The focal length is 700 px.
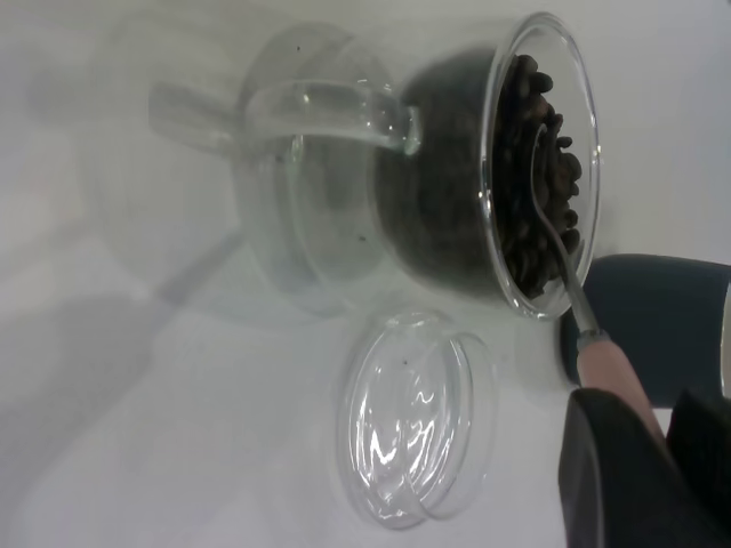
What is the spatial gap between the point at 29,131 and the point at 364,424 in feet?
0.528

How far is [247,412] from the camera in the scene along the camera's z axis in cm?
22.3

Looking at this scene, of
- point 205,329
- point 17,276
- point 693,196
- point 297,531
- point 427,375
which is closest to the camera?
point 17,276

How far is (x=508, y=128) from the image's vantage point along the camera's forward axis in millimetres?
210

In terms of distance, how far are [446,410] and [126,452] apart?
0.167 meters

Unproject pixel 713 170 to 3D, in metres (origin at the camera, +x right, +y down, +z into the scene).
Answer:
(0.360, -0.118, 0.748)

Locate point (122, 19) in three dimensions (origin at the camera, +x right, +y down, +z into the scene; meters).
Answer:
(-0.065, -0.068, 0.183)

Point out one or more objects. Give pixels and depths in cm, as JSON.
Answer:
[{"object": "beans", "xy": [537, 170], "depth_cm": 21.8}]

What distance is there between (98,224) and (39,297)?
0.024 meters

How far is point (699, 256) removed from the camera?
71.6cm

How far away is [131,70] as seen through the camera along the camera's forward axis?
18.6 centimetres

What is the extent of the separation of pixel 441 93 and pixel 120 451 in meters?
0.129

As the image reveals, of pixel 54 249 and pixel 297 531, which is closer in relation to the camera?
pixel 54 249

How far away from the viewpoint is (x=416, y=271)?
215 millimetres

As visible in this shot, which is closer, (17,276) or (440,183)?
(17,276)

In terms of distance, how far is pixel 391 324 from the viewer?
28.3 centimetres

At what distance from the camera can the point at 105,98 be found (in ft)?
0.589

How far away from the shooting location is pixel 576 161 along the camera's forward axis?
0.231 meters
